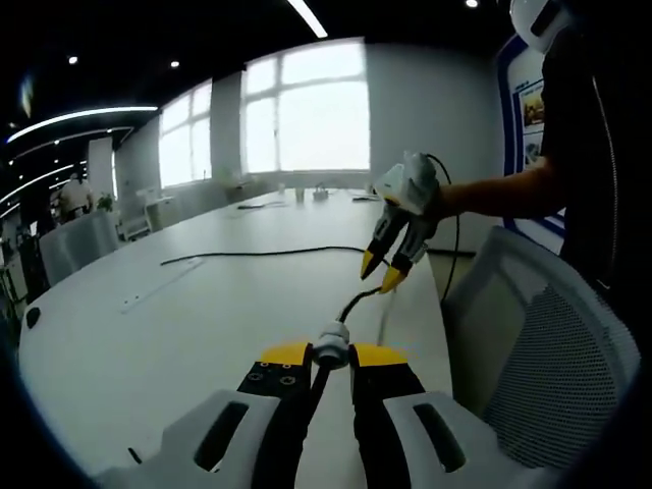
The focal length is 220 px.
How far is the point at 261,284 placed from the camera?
0.420 metres

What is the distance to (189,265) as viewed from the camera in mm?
497

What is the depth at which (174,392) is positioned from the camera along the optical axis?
0.165 metres

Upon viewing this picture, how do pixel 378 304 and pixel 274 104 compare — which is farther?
pixel 274 104

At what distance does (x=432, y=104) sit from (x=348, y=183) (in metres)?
1.396

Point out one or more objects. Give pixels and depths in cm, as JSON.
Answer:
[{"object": "gland", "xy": [331, 343], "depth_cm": 11.4}]

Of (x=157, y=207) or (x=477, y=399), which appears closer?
(x=477, y=399)

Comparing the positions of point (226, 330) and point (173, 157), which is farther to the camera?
point (173, 157)

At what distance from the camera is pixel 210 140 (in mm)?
2794

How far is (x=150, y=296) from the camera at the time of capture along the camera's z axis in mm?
345

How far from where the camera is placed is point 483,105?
1.558 meters

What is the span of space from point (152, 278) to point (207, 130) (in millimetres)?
3450

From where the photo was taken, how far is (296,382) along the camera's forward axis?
7.0 centimetres

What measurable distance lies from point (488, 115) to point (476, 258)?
249.6cm

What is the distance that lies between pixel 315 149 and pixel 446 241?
78.60 inches

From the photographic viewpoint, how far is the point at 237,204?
1373 millimetres

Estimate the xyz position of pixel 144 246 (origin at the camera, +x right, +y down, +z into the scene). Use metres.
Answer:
(-0.772, -0.001, 0.649)

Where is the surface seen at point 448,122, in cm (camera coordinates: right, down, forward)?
(129.8, -135.1, 181.0)
